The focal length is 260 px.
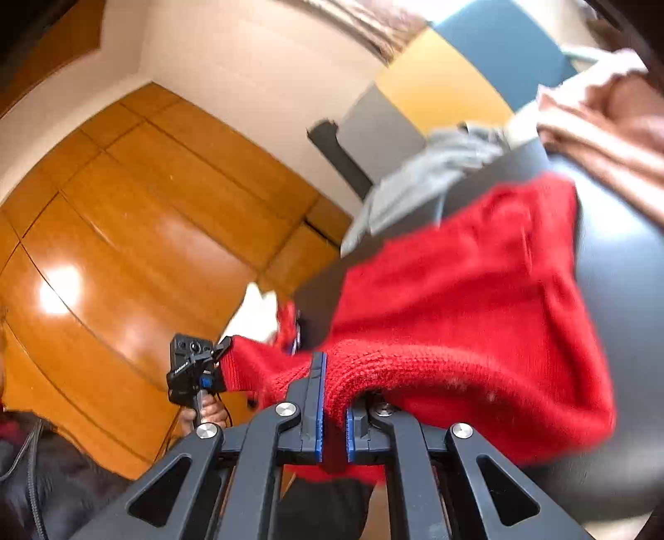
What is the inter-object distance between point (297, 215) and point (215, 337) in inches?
35.09

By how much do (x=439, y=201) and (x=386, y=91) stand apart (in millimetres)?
730

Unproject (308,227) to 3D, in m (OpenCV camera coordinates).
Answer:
(-0.138, -0.394, 1.578)

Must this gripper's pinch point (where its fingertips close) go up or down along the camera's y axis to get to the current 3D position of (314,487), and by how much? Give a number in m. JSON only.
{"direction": "down", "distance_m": 0.311}

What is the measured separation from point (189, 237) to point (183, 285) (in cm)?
27.0

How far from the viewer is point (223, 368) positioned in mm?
362

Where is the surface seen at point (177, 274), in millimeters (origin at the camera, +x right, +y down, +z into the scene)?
(-772, -79, 1127)

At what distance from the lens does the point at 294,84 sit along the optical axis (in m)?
1.125

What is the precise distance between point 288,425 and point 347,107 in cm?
151.6

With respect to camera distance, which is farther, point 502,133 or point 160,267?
point 160,267

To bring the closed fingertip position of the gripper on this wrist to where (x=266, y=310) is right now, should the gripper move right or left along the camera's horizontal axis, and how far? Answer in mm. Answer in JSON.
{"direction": "left", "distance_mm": 172}

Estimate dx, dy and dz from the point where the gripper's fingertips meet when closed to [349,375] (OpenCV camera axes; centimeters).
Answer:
(0.6, -0.6, -4.2)

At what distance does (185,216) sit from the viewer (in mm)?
1209

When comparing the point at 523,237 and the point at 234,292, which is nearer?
the point at 523,237

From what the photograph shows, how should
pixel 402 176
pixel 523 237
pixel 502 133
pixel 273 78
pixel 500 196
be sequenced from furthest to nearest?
pixel 273 78
pixel 402 176
pixel 502 133
pixel 500 196
pixel 523 237

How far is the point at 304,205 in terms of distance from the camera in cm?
161.3

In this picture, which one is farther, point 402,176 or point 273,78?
point 273,78

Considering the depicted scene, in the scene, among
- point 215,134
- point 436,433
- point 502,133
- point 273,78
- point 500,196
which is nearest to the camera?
point 436,433

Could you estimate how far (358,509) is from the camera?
323 mm

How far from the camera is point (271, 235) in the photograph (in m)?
1.444

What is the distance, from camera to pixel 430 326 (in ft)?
0.893

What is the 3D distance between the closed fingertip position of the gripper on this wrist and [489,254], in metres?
0.215

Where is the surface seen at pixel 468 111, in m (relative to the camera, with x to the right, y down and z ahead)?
(0.525, -0.679, 0.689)

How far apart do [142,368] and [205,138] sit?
146.7cm

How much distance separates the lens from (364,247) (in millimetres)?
727

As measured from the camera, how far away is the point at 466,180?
0.450 m

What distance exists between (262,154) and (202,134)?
46.8 cm
